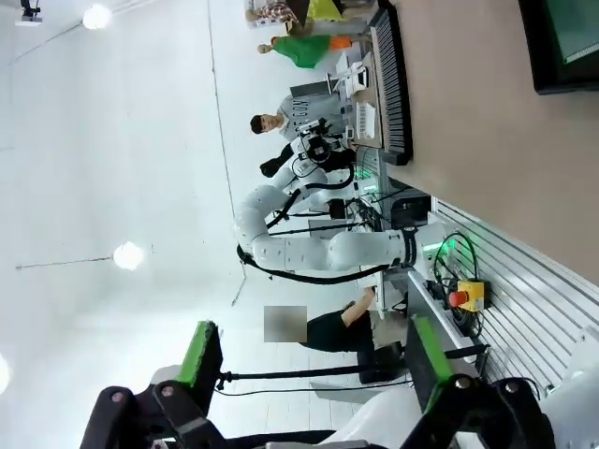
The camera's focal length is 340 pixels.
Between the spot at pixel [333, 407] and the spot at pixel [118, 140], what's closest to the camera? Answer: the spot at pixel [333, 407]
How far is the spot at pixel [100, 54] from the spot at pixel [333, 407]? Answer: about 6.14 m
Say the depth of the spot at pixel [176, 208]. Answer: about 5.54 m
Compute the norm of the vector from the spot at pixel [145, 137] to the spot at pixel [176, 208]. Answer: about 1.34 m
